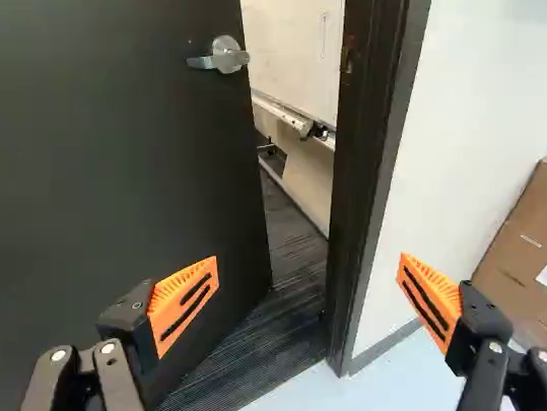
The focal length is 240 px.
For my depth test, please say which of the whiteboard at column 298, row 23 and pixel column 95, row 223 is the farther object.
The whiteboard at column 298, row 23.
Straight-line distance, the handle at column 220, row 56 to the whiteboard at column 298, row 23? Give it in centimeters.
71.6 centimetres.
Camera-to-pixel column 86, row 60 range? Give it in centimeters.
43.3 centimetres.
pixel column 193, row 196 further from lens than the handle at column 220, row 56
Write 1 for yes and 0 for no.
1
